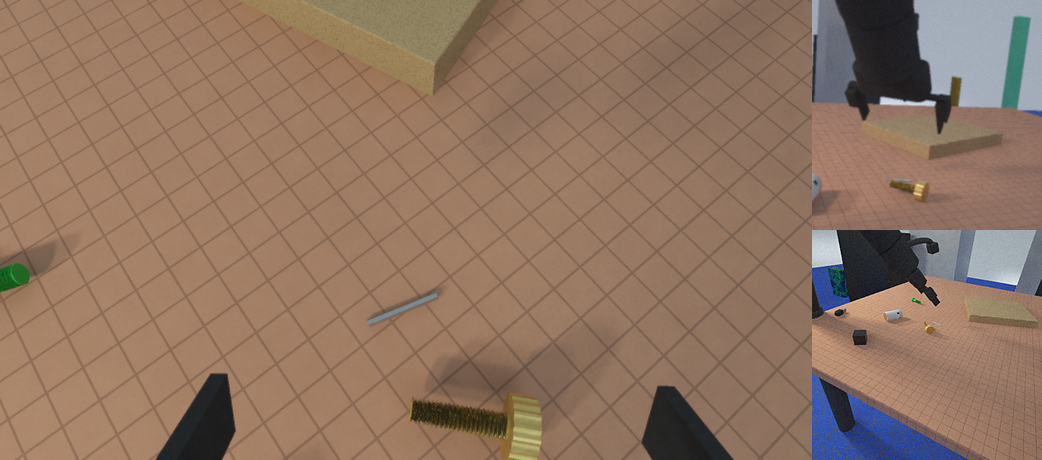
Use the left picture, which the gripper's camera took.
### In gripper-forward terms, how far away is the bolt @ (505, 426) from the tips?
The bolt @ (505, 426) is 58 millimeters ahead.

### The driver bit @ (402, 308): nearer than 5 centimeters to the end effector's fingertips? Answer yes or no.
No

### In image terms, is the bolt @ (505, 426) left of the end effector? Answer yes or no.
No

